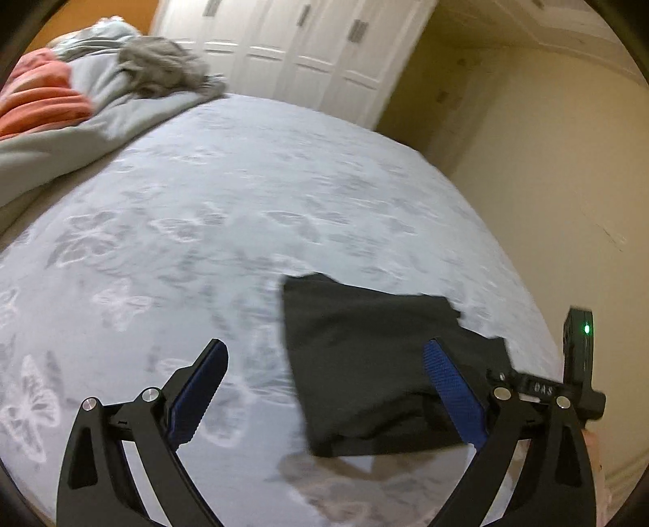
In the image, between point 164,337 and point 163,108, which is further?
point 163,108

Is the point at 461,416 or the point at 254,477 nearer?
the point at 461,416

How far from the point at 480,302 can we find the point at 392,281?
231 mm

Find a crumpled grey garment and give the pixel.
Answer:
(162, 73)

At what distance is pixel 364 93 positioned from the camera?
1.705 metres

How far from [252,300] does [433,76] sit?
459.0 centimetres

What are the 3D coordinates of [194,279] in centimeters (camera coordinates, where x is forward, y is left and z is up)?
(26.8, 15.6, -0.9)

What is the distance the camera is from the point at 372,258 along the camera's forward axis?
419mm

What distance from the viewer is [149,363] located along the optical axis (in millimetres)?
182

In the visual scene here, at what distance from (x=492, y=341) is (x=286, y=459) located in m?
0.371

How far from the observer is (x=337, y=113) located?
1.847 metres

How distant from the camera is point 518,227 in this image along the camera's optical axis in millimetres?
1675

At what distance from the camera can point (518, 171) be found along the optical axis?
1.671 m

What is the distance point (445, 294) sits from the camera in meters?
0.423

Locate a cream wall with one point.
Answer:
(548, 170)

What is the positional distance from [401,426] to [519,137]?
270.5 cm

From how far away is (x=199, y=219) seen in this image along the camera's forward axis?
1.127 ft

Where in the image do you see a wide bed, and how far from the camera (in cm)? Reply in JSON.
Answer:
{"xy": [252, 195], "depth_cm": 43.6}

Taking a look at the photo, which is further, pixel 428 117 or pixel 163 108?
pixel 428 117

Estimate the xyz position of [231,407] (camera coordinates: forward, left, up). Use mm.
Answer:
(190, 84, -121)
